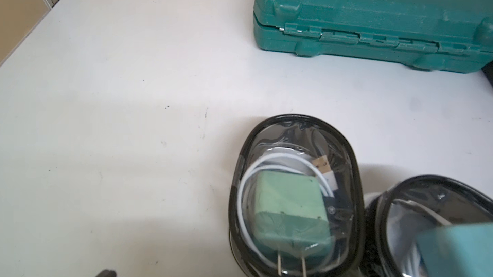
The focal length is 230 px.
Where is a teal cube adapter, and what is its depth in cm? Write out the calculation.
Location: (291, 222)
Opposite edges: (253, 223), (329, 228)
Apparent size = sqrt((329 - 253)^2 + (228 - 223)^2) = 76 px
True size ≈ 4.0 cm
Depth = focal length * true size / apparent size = 230 * 4.0 / 76 = 12.1 cm
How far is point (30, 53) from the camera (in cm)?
25.5
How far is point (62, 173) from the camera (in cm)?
17.4
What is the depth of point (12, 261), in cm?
14.2
